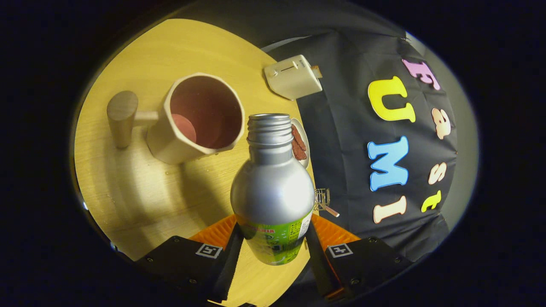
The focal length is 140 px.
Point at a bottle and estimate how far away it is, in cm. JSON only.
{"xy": [271, 196], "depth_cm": 8.0}
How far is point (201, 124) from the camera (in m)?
0.183
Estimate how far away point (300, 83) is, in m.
0.456
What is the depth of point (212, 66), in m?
0.267
